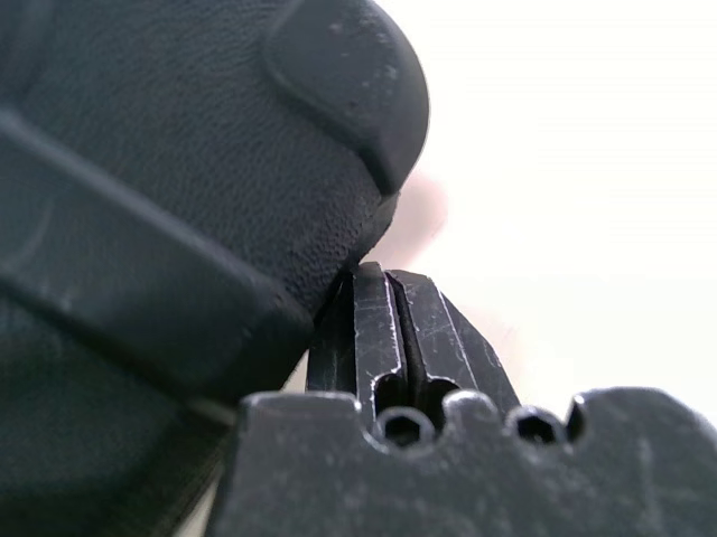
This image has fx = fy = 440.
> Checking: how far is the surface at 329,47 from my camera right now? (Unit: mm)
I'd say 69 millimetres.
> Depth reading at the surface at 276,271? (Unit: mm)
It's 67 millimetres away.
> If you measured straight from the surface at 329,47 to the surface at 199,87 with a ruler, what would you get? (Unit: mm)
Close to 21 millimetres.
> What depth would a depth sensor at the camera report for the surface at 167,152? (Unit: mm)
Estimated at 63 millimetres.
> The surface at 220,445 is how far from the camera? (Unit: mm)
Approximately 66 millimetres.
> How far is the surface at 230,94 located from the surface at 335,273? (Unit: mm)
They're about 31 millimetres apart.
